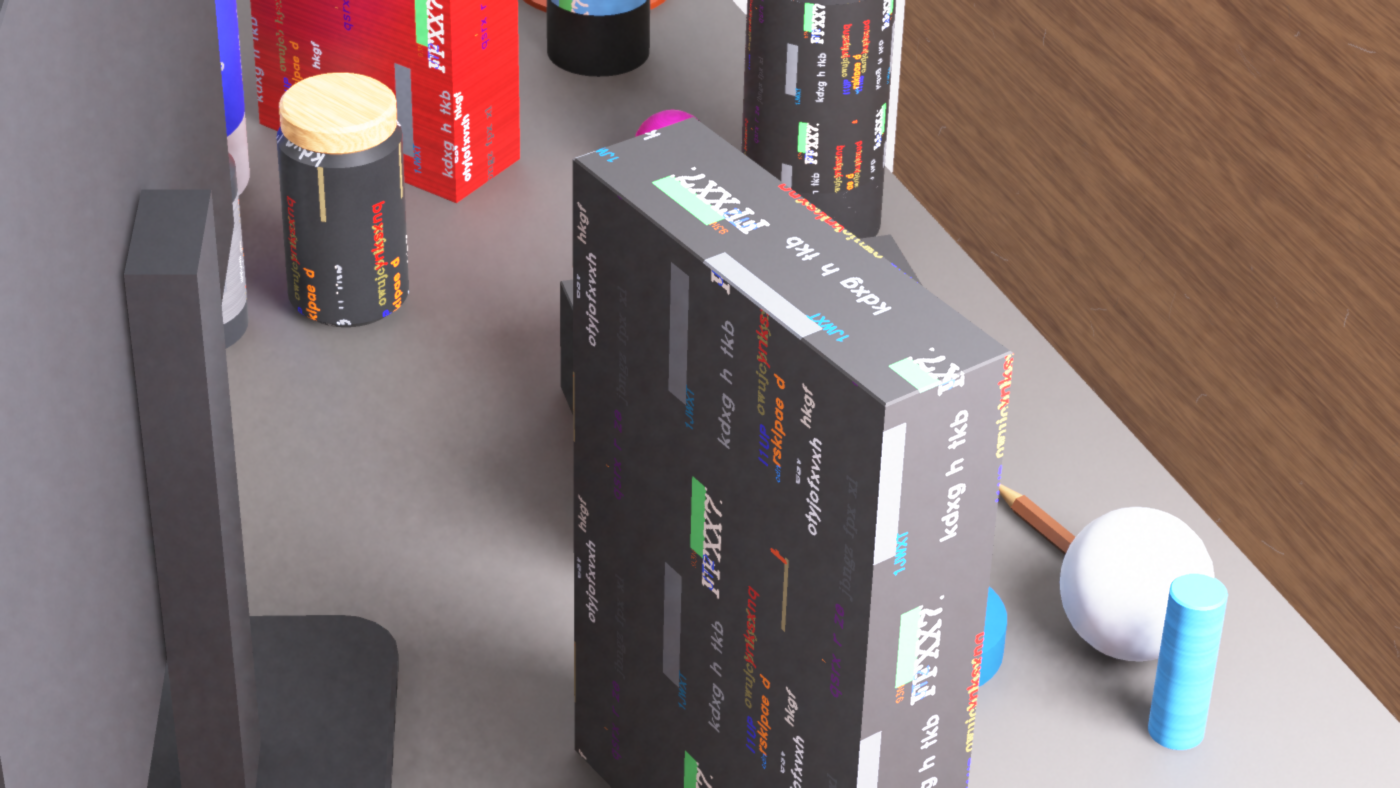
Operator: Compare the depth of the cylinder located at (1187,660) and the box located at (770,486). Which is farther?
Robot: cylinder
Operator: Please determine whether the surface at (875,94) is closer to the camera than the ball located at (1127,579).
Robot: nope
Operator: Is the camera more than 2 metres away from the jar located at (343,199)?
Robot: nope
